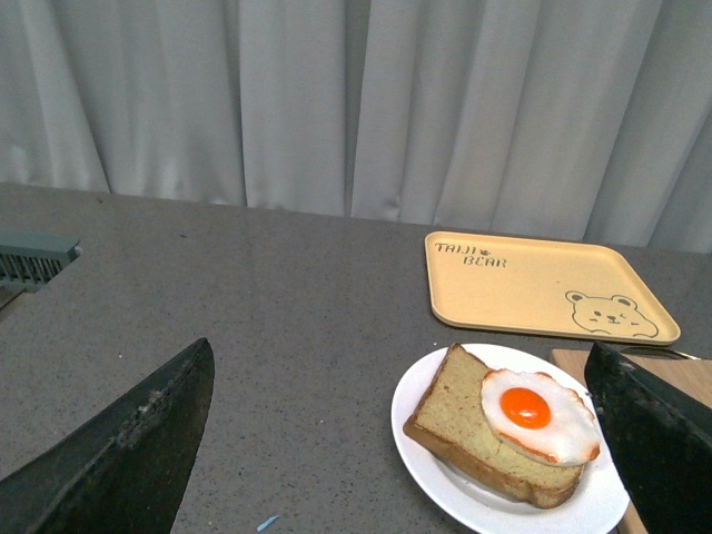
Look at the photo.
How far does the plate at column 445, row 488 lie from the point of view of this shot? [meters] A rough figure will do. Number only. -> 0.34
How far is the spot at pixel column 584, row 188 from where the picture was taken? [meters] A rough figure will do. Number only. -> 0.70
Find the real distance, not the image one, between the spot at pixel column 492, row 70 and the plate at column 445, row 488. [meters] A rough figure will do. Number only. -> 0.53
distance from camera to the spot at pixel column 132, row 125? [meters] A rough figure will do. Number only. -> 0.73
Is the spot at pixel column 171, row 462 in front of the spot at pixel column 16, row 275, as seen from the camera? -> Yes
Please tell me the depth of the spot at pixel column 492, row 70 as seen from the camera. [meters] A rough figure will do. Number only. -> 0.61
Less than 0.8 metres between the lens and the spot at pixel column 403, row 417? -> Yes
